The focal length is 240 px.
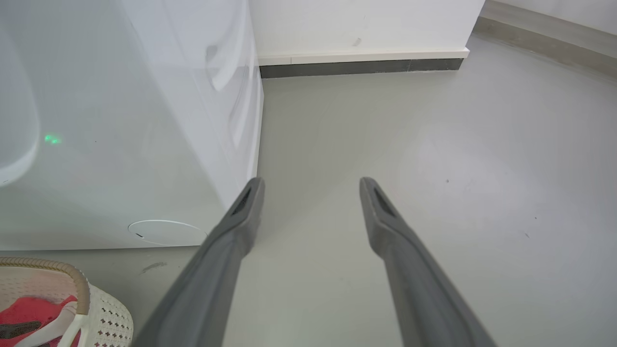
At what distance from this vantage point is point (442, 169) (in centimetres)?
55.5

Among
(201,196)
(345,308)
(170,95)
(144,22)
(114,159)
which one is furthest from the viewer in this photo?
(345,308)

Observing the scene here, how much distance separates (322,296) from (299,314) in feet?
0.154

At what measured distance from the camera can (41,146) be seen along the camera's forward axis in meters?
0.212

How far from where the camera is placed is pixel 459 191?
517 mm

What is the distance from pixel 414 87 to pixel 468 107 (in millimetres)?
168

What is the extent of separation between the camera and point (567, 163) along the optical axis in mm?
556

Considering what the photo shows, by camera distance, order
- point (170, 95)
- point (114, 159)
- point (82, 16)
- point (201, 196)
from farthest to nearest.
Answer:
1. point (201, 196)
2. point (114, 159)
3. point (170, 95)
4. point (82, 16)

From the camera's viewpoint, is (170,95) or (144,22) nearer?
(144,22)

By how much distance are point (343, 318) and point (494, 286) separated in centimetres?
26.6

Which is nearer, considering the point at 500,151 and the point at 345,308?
the point at 345,308

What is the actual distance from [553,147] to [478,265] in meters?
0.446

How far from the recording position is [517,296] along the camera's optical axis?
0.379 metres

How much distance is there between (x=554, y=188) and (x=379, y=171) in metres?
0.397

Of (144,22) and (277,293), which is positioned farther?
(277,293)

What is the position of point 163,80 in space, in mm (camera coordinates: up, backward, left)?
(69, -178, 109)

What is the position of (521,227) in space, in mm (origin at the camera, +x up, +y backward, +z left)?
(-115, -459, -431)

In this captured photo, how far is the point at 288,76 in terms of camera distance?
0.825 m

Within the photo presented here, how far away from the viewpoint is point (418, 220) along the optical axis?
0.476m

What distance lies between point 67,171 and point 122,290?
0.889 ft

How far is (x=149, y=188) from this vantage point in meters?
0.275

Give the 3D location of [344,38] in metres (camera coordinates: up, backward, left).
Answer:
(0.410, -0.732, -0.118)

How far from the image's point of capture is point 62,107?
7.12 inches
